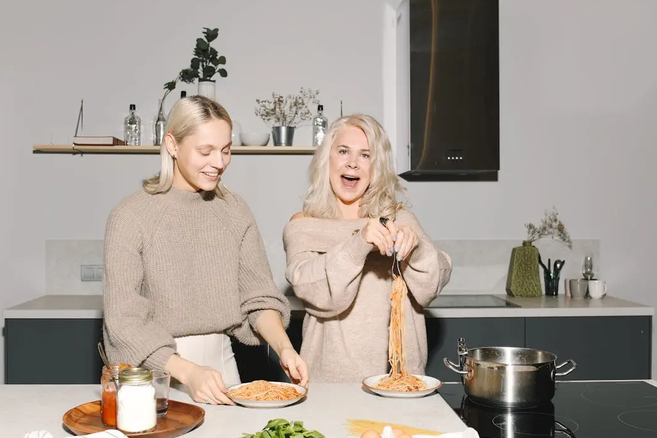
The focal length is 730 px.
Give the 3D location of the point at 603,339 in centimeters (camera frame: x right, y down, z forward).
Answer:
(131, 58, 350)

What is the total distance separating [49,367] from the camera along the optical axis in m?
3.35

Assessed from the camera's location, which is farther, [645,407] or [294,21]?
[294,21]

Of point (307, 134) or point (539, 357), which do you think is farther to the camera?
point (307, 134)

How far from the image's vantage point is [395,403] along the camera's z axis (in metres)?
1.76

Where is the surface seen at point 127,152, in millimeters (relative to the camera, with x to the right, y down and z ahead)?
(-1074, -355, 3884)

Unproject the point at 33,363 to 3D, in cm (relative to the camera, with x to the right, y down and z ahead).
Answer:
(-137, 67, 334)

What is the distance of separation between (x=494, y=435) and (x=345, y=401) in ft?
1.27

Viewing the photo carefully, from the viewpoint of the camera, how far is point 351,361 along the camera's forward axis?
2.33 m

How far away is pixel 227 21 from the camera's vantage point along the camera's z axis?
3.94m

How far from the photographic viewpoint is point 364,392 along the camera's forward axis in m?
1.88

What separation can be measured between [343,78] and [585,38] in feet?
4.48

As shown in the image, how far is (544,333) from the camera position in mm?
3483

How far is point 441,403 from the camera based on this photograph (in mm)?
1777

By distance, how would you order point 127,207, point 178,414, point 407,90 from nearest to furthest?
point 178,414, point 127,207, point 407,90

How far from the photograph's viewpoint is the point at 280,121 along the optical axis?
3904 millimetres

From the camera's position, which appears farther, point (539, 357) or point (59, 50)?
point (59, 50)

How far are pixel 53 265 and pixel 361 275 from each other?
87.1 inches

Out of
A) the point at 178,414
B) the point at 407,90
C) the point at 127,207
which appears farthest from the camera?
the point at 407,90

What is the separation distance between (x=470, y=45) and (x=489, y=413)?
232cm

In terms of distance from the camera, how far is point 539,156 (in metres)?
4.07

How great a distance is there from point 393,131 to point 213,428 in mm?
2663

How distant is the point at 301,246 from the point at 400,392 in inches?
27.8
